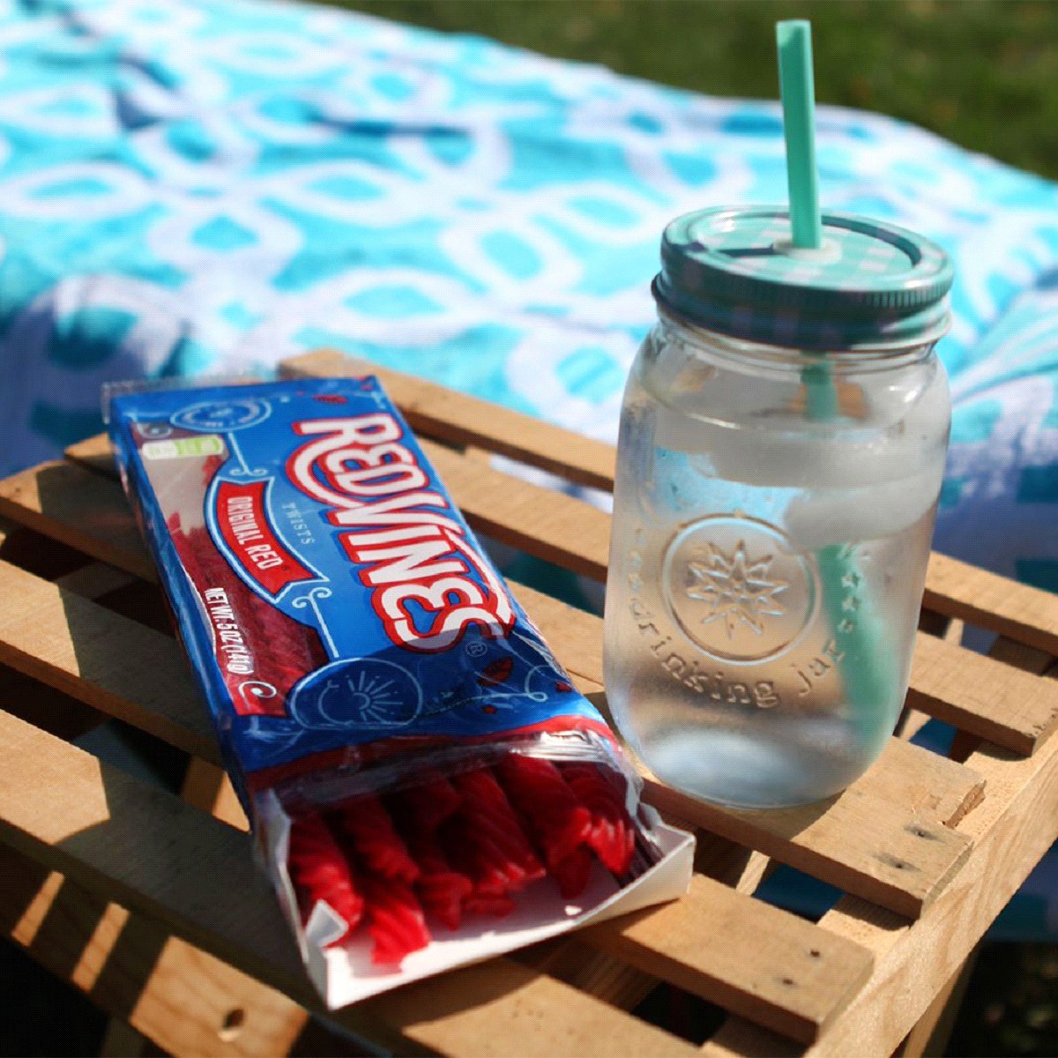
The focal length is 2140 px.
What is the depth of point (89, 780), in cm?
58.0
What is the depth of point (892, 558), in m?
0.535
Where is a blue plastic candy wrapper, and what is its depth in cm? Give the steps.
Location: (376, 687)
Edge pixels: (195, 391), (533, 941)
Size in pixels = √((533 - 195)² + (941 - 391)²) = 646 px
Actual size ≈ 16.7 cm
Distance = focal length × actual size / size in pixels = 2140 × 16.7 / 646 = 55.3 cm
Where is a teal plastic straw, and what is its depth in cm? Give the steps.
Location: (823, 401)
Edge pixels: (786, 26), (866, 740)
Size in pixels = √((866 - 786)² + (740 - 26)²) = 718 px
Actual size ≈ 17.7 cm
Distance = focal length × actual size / size in pixels = 2140 × 17.7 / 718 = 52.8 cm
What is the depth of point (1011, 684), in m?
0.660
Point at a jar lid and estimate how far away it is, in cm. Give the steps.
Location: (804, 282)
Edge pixels: (662, 264), (943, 295)
Size in pixels = √((943 - 662)² + (295 - 264)²) = 283 px
Actual size ≈ 6.6 cm
Distance = focal length × actual size / size in pixels = 2140 × 6.6 / 283 = 49.9 cm
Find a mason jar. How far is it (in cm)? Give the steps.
Location: (774, 503)
Edge pixels: (736, 804), (825, 216)
Size in pixels = √((825 - 736)² + (804 - 216)²) = 595 px
Actual size ≈ 14.8 cm
Distance = focal length × actual size / size in pixels = 2140 × 14.8 / 595 = 53.2 cm
